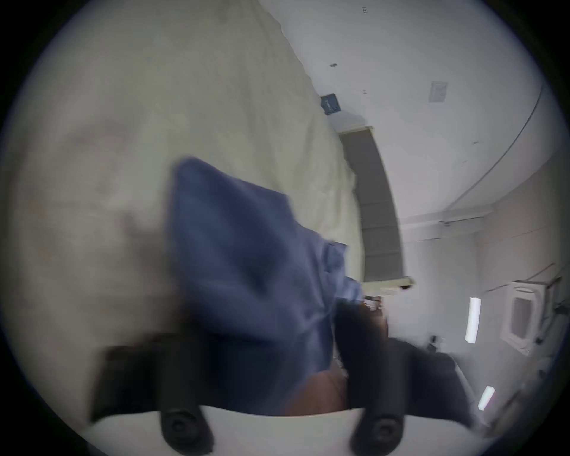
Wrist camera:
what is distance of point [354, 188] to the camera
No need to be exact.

103 centimetres

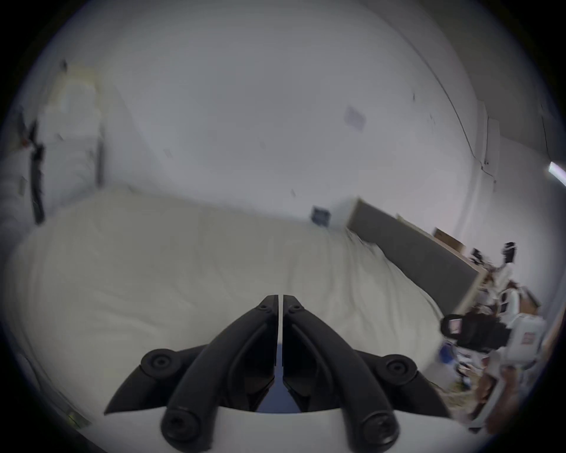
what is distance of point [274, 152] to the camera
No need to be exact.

113 centimetres

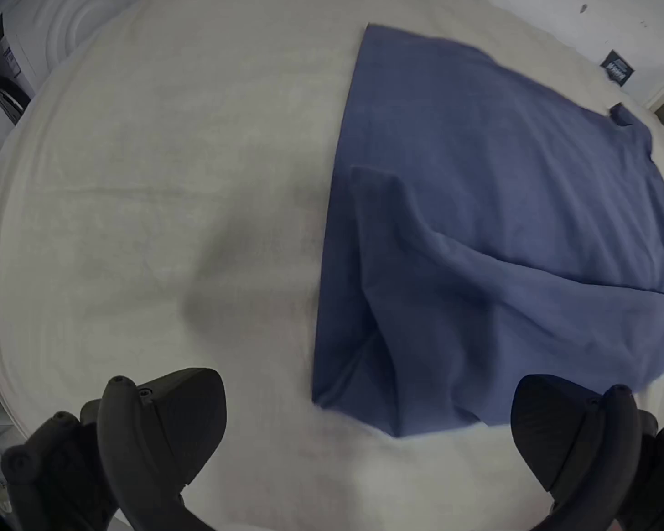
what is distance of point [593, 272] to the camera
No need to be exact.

14 centimetres

